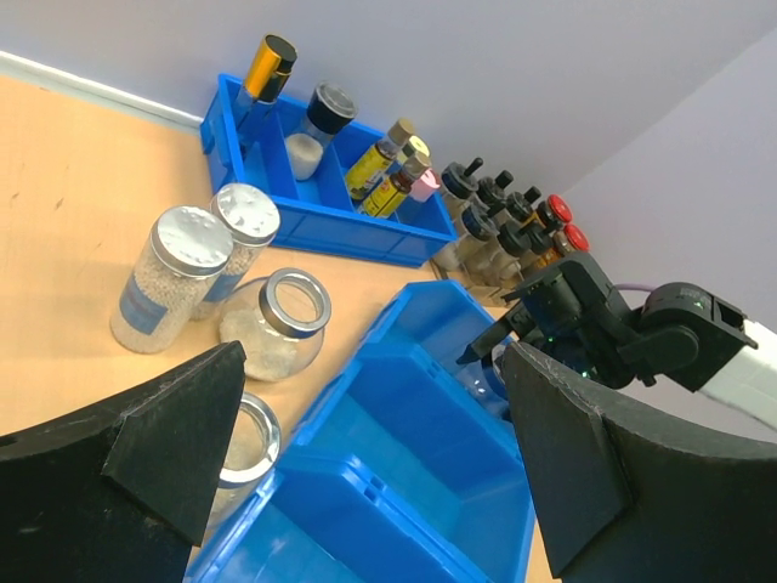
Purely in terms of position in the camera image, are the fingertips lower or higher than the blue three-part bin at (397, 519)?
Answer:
In the camera image, the fingertips appear higher than the blue three-part bin at (397, 519).
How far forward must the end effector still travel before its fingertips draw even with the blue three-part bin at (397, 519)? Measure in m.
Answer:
To be level with the blue three-part bin at (397, 519), the gripper must still advance 0.019 m.
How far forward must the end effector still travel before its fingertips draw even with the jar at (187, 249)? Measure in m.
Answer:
To be level with the jar at (187, 249), the gripper must still advance 0.161 m.
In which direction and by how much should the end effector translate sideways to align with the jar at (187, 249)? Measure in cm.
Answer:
The horizontal offset in the image from the tool tip to the jar at (187, 249) is 14.1 cm to the left.
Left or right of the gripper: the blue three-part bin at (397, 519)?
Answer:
Aligning the TCP with the blue three-part bin at (397, 519) requires a shift to the right.
